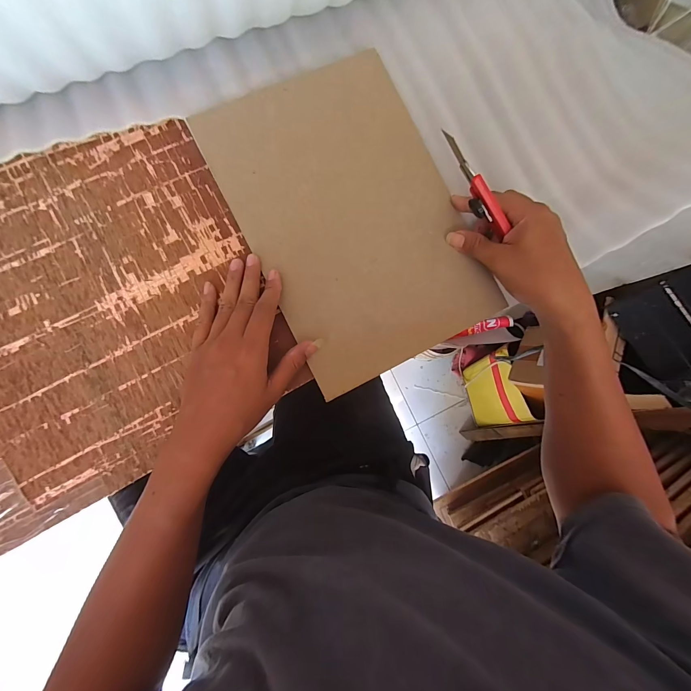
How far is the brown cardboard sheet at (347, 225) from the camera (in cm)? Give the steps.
Endpoints: (280, 81), (417, 355)
Physical size ≈ 34.0 cm
Size in the image = √((417 - 280)² + (355 - 81)²) = 306 px
Focal length ≈ 310 px
Depth = focal length × physical size / size in the image = 310 × 34.0 / 306 = 34.4 cm
